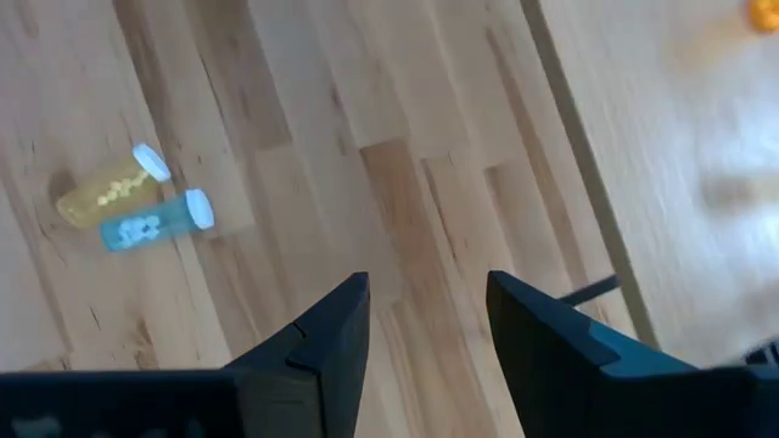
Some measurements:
Is it false that the yellow bottle at pixel (105, 194) sits right of the photo's centre?
Options: no | yes
Answer: yes
If the camera were level and pointing due south, would the blue bottle at pixel (153, 225) be toward the west or east?
Options: east | west
Answer: east
Which way should the gripper move sideways to bump into the yellow bottle at pixel (105, 194), right or left, from the camera's view?
Options: left | right
Answer: left
